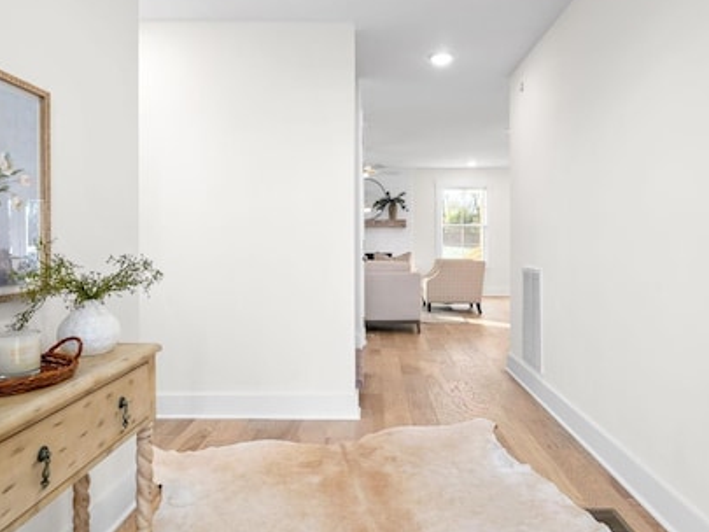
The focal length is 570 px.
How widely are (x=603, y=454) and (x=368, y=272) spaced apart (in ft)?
12.7

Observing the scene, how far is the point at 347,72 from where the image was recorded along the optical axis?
3.43m

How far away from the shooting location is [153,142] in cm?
346

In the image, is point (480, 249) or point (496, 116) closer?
point (496, 116)

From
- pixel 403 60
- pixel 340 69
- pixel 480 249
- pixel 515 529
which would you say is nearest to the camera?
pixel 515 529

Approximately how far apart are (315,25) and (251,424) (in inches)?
95.2

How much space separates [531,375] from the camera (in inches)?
156

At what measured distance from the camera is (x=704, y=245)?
188 cm

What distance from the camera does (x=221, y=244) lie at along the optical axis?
3490 mm

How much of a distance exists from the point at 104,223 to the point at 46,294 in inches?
25.4

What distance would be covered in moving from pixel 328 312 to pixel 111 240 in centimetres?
157

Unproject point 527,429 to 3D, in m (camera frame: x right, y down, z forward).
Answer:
(0.98, 0.92, 3.23)

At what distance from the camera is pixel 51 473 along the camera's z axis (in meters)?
1.24

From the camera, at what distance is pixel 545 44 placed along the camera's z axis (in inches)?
141

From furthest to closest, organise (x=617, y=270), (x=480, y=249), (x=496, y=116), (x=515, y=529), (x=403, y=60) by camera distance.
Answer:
(x=480, y=249) → (x=496, y=116) → (x=403, y=60) → (x=617, y=270) → (x=515, y=529)

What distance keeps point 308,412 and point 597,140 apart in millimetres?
2232

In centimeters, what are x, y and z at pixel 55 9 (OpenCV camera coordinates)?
(-94, -81, 178)

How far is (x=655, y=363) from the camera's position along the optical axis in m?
2.24

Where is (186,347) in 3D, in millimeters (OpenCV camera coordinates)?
(-1012, 486, 3516)

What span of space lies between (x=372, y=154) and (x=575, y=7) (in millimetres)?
6400

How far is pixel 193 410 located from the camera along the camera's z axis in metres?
3.51

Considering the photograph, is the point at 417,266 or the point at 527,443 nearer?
the point at 527,443

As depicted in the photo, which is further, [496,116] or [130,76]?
[496,116]
